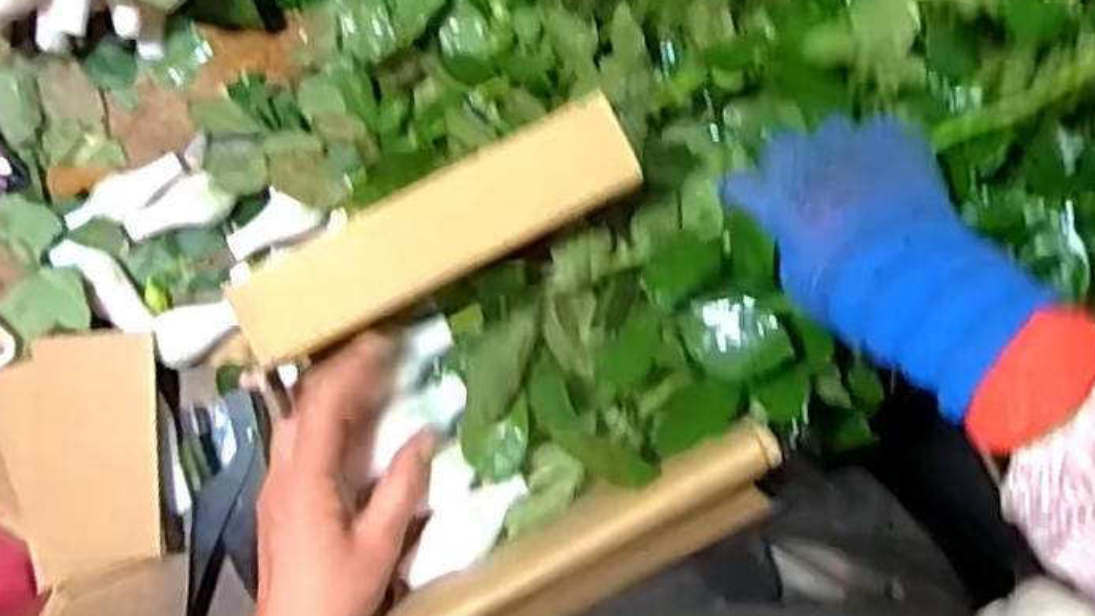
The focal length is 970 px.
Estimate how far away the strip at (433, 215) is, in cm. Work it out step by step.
Opposite edges: (241, 334), (628, 136)
Real span ≈ 21.5 cm
Span in the image = √((628 - 241)² + (334 - 136)²) = 435 px
Distance from the camera = focal length · real span / span in the image = 970 · 21.5 / 435 = 47.9 cm
